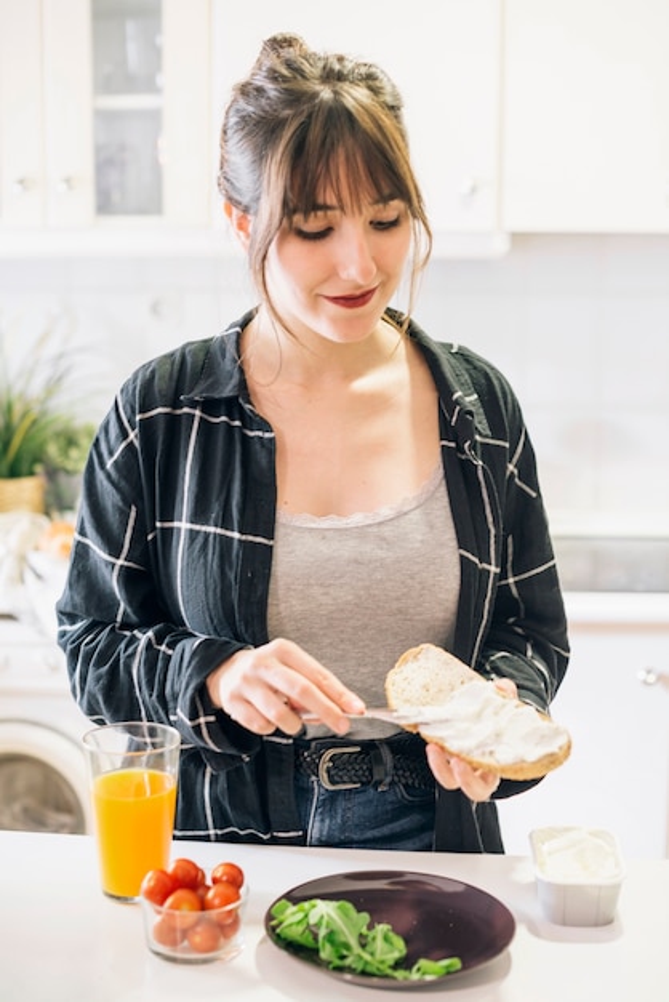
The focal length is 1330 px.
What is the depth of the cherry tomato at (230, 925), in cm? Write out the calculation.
Edge pixels: (228, 909), (228, 939)
True size ≈ 2.5 cm
Size in the image = 939 - 909 = 30 px
Depth = focal length · true size / size in the image = 1330 · 2.5 / 30 = 110.8 cm
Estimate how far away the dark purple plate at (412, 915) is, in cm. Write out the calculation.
Edge pixels: (265, 929), (515, 929)
True size ≈ 21.3 cm
Size in the image = 515 - 265 = 250 px
Depth = focal length · true size / size in the image = 1330 · 21.3 / 250 = 113.3 cm
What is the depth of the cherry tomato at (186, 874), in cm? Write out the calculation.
Edge pixels: (168, 871), (203, 871)
True size ≈ 2.9 cm
Size in the image = 203 - 168 = 35 px
Depth = focal length · true size / size in the image = 1330 · 2.9 / 35 = 110.2 cm
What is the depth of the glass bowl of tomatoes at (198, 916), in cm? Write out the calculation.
Edge pixels: (139, 897), (244, 897)
True size ≈ 8.5 cm
Size in the image = 244 - 139 = 105 px
Depth = focal length · true size / size in the image = 1330 · 8.5 / 105 = 107.7 cm
